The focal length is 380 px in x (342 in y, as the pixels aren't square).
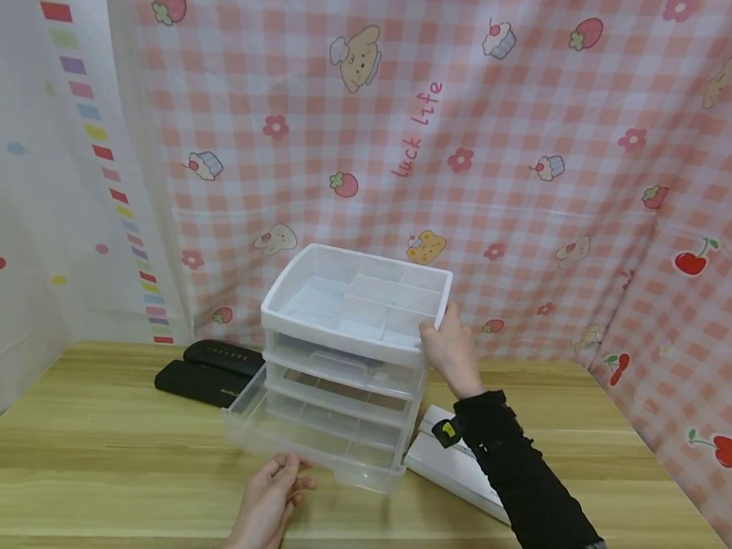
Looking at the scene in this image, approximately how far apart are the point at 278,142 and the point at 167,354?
470 mm

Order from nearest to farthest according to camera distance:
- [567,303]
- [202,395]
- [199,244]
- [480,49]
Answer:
[480,49] → [199,244] → [202,395] → [567,303]

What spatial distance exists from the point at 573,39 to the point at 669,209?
319 millimetres

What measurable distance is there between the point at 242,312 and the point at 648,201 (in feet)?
2.321

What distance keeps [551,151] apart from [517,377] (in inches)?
18.20

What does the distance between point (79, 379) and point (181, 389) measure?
6.91 inches

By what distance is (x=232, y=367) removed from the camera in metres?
0.662

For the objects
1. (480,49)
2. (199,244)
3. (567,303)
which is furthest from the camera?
(567,303)

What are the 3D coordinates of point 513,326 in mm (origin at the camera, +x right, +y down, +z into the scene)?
(281, 111, 727)

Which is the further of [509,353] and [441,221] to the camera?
[509,353]

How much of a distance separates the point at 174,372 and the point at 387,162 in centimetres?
51.3

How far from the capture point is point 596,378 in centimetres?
75.3

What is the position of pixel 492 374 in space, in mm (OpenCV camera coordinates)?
(248, 219, 749)

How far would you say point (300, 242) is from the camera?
0.626 meters

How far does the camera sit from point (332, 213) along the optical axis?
0.598 metres

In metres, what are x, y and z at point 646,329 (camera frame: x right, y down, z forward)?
(0.480, 0.104, 0.653)

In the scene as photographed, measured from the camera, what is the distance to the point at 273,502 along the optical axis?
0.393 meters

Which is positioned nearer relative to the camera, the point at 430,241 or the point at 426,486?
the point at 426,486

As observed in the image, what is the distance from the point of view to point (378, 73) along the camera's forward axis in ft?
1.589

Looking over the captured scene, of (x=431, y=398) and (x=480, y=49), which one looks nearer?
(x=480, y=49)

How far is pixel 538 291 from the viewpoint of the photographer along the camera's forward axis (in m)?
0.679

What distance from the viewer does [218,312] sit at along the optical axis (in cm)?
69.5

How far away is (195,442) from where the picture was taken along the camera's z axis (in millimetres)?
549
